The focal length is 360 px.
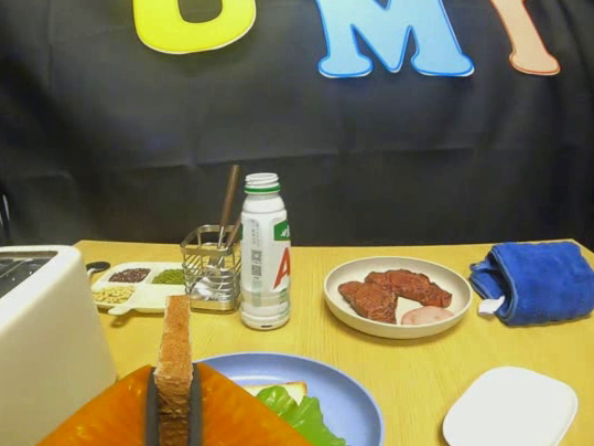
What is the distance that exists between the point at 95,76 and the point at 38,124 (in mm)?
203

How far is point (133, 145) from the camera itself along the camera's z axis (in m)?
0.678

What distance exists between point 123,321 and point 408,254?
49.0cm

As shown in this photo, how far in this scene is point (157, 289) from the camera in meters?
0.484

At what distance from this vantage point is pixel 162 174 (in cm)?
69.8

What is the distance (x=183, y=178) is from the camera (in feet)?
2.300

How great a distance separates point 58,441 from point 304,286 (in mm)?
479

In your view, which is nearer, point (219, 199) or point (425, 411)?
point (425, 411)

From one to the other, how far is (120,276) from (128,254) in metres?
0.136

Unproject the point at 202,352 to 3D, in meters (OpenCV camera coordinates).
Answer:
(-0.097, 0.168, 0.365)

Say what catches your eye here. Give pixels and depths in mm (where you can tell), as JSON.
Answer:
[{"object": "blue plate", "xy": [349, 394], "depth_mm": 273}, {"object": "green cap", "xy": [262, 186], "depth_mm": 377}, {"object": "wire holder", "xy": [212, 267]}, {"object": "folded blue cloth", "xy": [537, 280]}, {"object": "white square tray", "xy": [509, 420]}]

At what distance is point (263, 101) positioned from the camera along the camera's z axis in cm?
66.2

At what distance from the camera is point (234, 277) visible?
45.9 centimetres

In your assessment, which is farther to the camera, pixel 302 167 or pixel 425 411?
pixel 302 167

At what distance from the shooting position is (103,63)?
0.619 m

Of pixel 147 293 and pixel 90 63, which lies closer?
pixel 147 293

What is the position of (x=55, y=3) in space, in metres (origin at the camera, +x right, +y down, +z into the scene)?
(-0.521, -0.637, 0.553)

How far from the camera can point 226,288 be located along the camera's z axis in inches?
18.04
